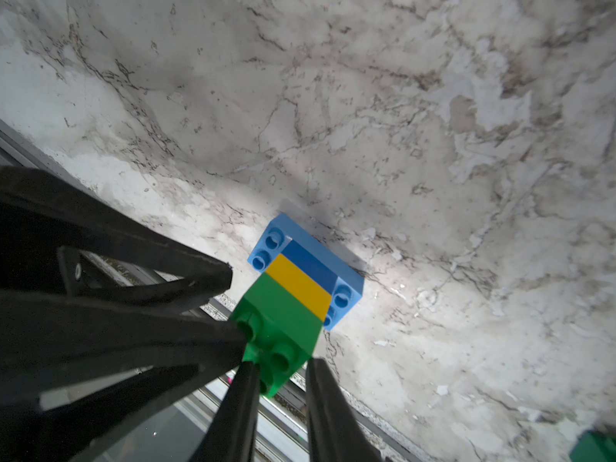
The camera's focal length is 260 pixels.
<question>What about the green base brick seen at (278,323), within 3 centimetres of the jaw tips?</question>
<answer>yep</answer>
